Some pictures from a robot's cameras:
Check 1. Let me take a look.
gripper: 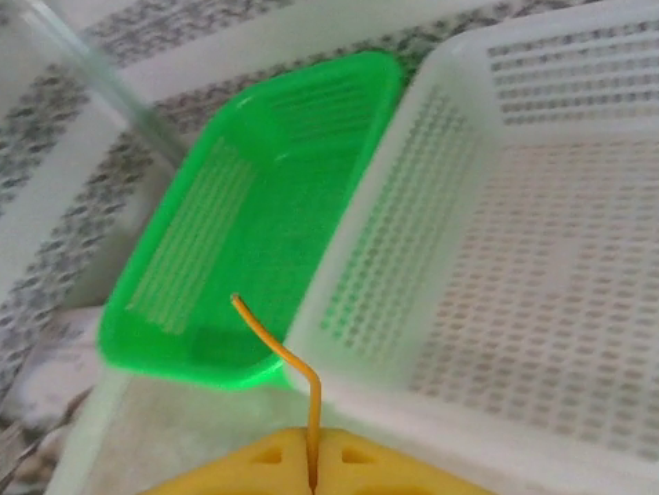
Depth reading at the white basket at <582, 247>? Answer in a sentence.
The distance between the lens and the white basket at <582, 247> is 16.5 inches.
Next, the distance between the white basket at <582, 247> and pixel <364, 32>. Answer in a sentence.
The direct distance between the white basket at <582, 247> and pixel <364, 32> works out to 12.2 inches.
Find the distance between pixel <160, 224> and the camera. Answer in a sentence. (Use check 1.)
The distance between the camera and pixel <160, 224> comes out to 23.2 inches.
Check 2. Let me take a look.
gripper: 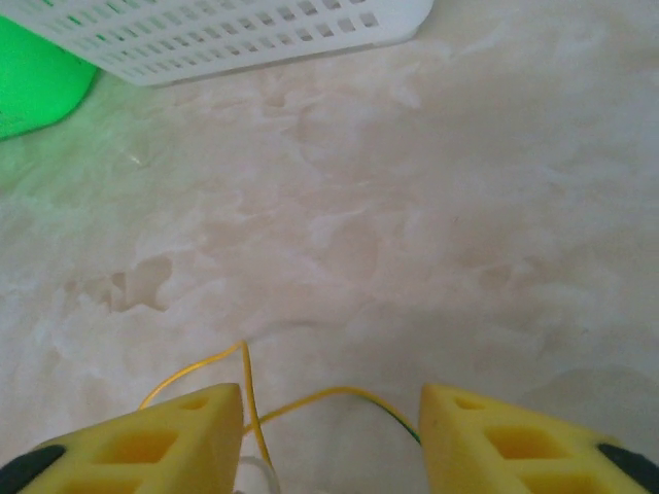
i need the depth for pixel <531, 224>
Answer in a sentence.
Seen from the camera, pixel <531, 224> lies at a depth of 4.8 inches.
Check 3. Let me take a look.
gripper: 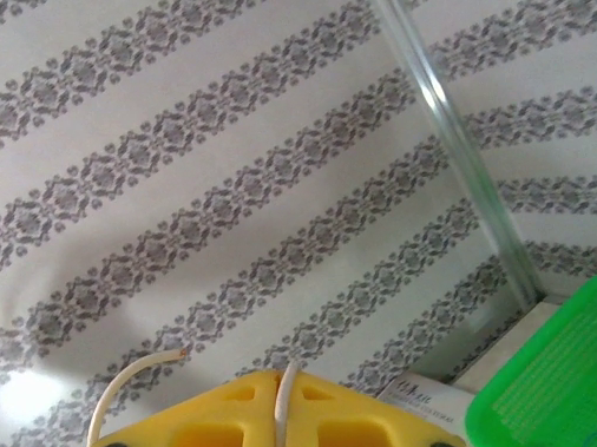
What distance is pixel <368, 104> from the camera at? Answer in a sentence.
In camera coordinates, pixel <368, 104> has a depth of 31.3 inches.
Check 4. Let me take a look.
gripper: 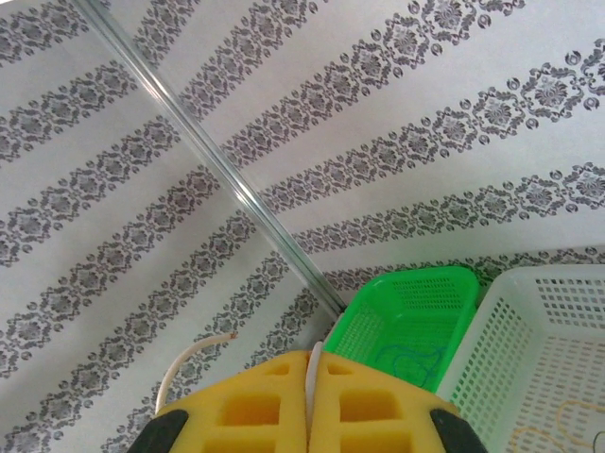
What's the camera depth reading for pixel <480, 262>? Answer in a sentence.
The camera is separated from pixel <480, 262> by 25.3 inches.
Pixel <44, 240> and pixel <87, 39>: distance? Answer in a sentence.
In the real scene, pixel <44, 240> and pixel <87, 39> are separated by 16.0 inches, point to point.
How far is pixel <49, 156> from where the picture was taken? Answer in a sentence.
The image puts pixel <49, 156> at a depth of 26.2 inches.
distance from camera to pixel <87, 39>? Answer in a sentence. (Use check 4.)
In camera coordinates, pixel <87, 39> has a depth of 28.7 inches.
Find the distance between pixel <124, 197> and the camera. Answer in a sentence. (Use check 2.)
Pixel <124, 197> has a depth from the camera of 8.8 inches.
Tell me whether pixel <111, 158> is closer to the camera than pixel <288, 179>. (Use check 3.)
Yep.
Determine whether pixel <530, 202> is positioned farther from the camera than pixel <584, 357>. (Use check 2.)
Yep.
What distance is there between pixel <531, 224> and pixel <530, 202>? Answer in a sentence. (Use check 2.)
Between pixel <531, 224> and pixel <530, 202>, the distance is 0.3 inches.
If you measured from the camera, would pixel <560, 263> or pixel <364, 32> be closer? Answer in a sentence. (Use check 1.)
Between pixel <560, 263> and pixel <364, 32>, the one more in the foreground is pixel <560, 263>.
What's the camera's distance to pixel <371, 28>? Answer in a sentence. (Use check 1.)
The distance from the camera to pixel <371, 28> is 22.1 inches.
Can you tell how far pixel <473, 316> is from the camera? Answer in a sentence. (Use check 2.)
Judging by eye, pixel <473, 316> is 4.6 inches from the camera.
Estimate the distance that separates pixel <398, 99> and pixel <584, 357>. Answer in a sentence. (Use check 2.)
The vector from pixel <398, 99> to pixel <584, 357> has a length of 4.6 inches.
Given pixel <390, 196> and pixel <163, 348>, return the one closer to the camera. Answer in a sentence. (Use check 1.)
Between pixel <390, 196> and pixel <163, 348>, the one closer to the camera is pixel <390, 196>.
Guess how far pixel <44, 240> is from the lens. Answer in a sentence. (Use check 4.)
The image puts pixel <44, 240> at a depth of 25.5 inches.
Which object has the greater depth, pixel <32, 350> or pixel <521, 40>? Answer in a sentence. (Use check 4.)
From the camera's viewpoint, the farther of pixel <32, 350> and pixel <521, 40> is pixel <32, 350>.
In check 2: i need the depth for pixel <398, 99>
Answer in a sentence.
The scene depth at pixel <398, 99> is 6.6 inches.
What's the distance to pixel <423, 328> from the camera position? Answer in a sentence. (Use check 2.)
Pixel <423, 328> has a depth from the camera of 4.8 inches.
